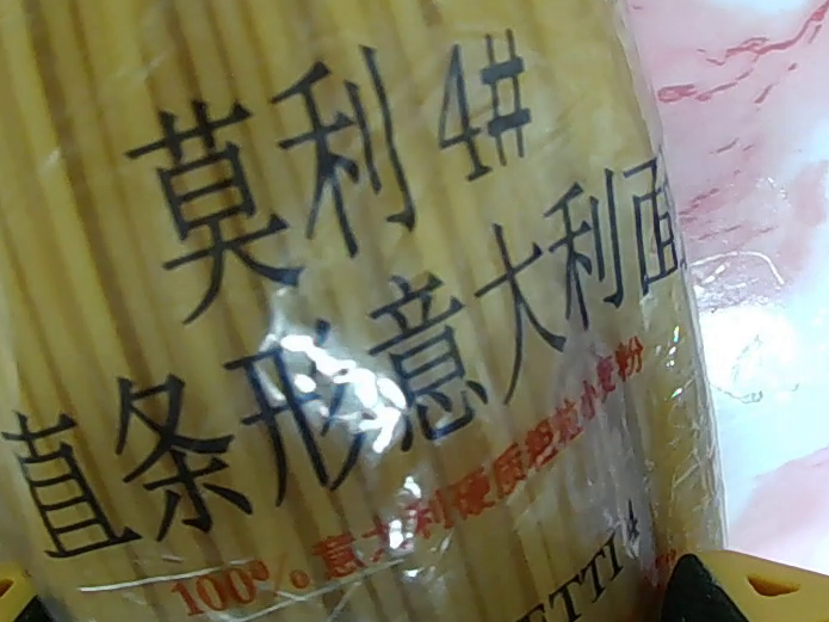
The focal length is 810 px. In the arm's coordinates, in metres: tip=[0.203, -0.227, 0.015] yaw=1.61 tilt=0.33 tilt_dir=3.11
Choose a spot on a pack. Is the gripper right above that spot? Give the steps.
Pack: pixel (251, 128)
Spot straight below the gripper: (331, 578)
Gap right in the image ≈ -0.006 m
Gap up in the image ≈ 0.055 m
Image right, in the arm's axes = (cos(yaw), sin(yaw)) = (cos(1.61), sin(1.61)) = (-0.039, 0.999)
Image up, in the arm's axes = (-sin(yaw), cos(yaw)) = (-0.999, -0.039)
Move = gap right × image right + gap up × image up = -0.006 × (-0.039, 0.999) + 0.055 × (-0.999, -0.039) = (-0.055, -0.008) m
New position = tip + move = (0.203, -0.227) + (-0.055, -0.008) = (0.148, -0.235) m
Distance to move = √((-0.055)² + (-0.008)²) = 0.056 m
Lined up (within 0.02 m)? 0.056 ≥ 0.02, so no
